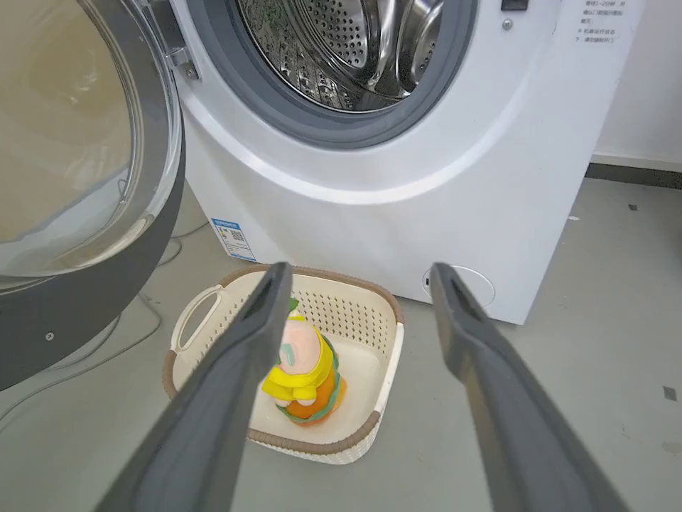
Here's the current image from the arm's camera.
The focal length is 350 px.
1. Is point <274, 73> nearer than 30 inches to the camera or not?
yep
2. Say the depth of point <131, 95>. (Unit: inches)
17.0 inches
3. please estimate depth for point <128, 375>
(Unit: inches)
25.3 inches
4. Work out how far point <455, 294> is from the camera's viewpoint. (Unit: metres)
0.097 metres
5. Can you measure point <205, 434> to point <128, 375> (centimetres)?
70.8 centimetres
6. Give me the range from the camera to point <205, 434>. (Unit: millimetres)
64 millimetres
